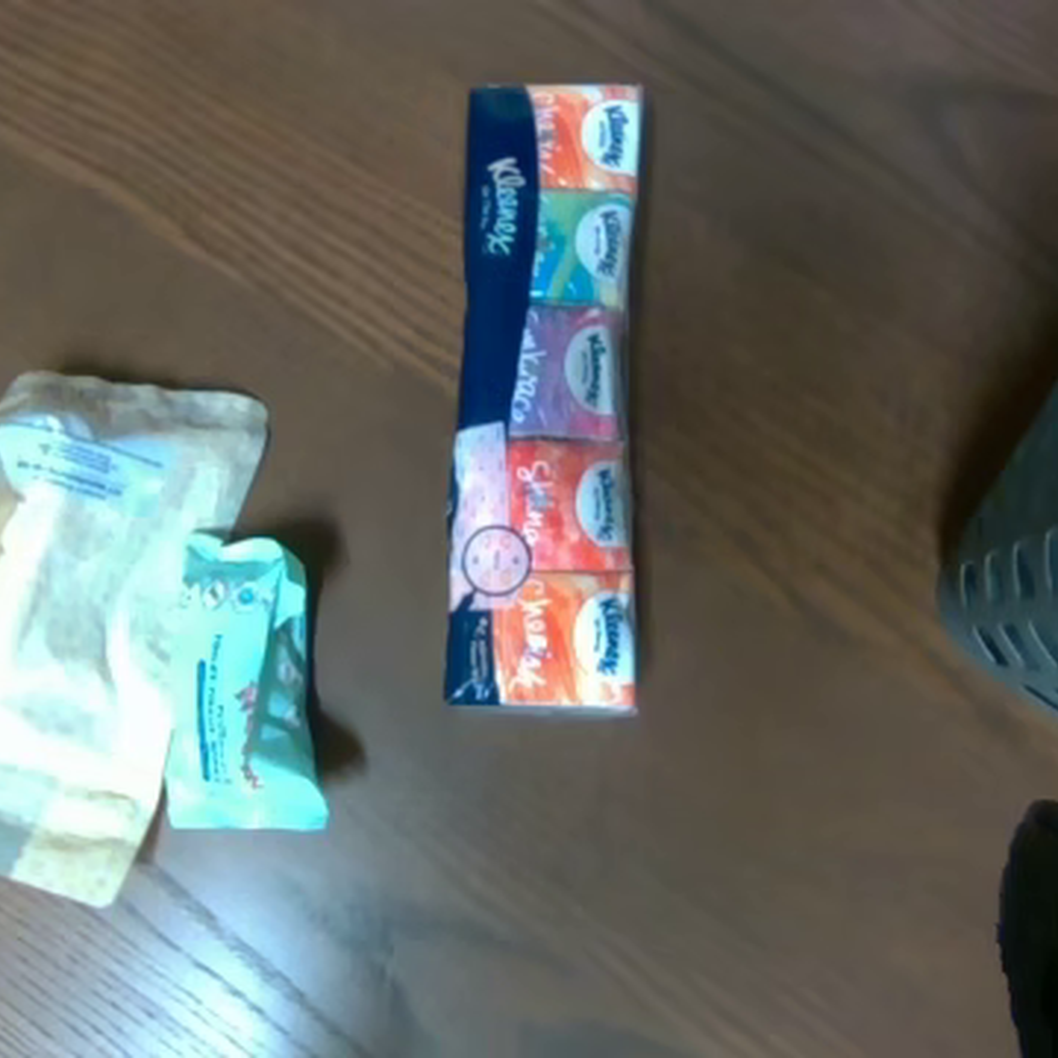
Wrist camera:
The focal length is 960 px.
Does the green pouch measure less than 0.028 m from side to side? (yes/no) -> No.
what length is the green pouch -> 0.117 m.
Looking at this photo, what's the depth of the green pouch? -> 0.381 m.
